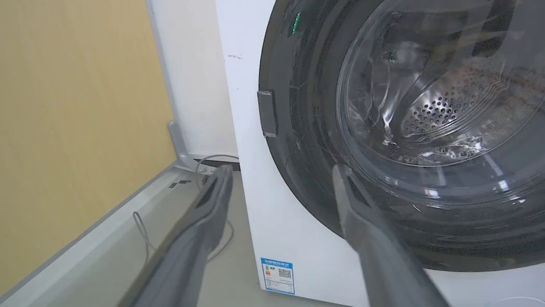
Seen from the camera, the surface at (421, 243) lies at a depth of 14.1 inches.
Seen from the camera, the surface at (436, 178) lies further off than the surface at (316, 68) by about 2.4 inches.
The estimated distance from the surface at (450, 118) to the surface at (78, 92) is 34.5 inches.
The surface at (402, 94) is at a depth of 13.7 inches.
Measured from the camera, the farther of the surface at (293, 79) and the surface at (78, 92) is the surface at (78, 92).
